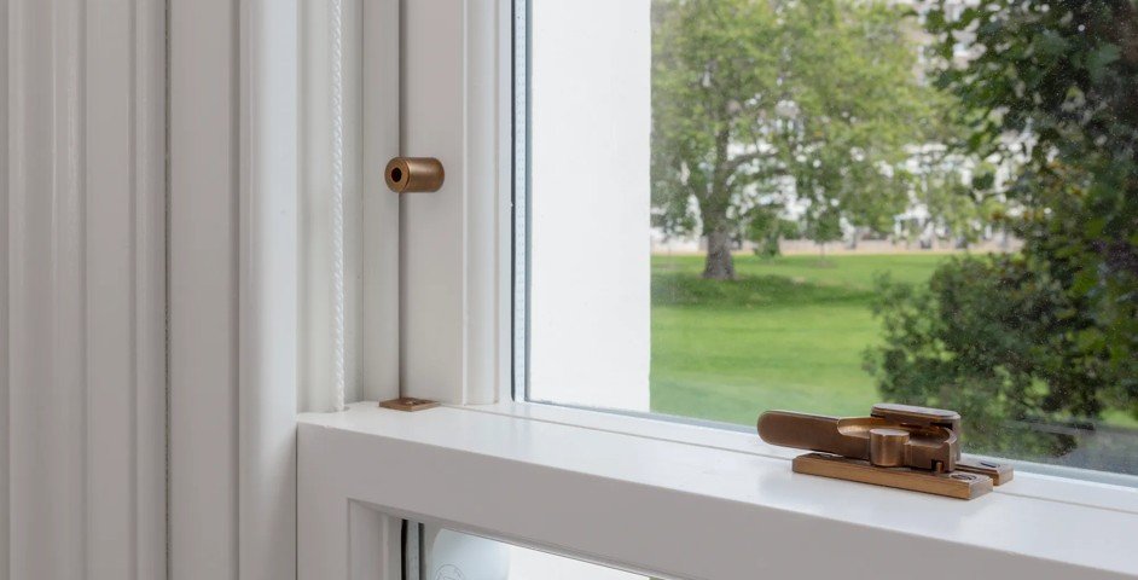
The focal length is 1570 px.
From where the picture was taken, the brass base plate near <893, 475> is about 51.6 cm away.
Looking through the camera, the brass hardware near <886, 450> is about 51.9 cm away.
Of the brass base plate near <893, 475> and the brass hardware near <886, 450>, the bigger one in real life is the brass hardware.
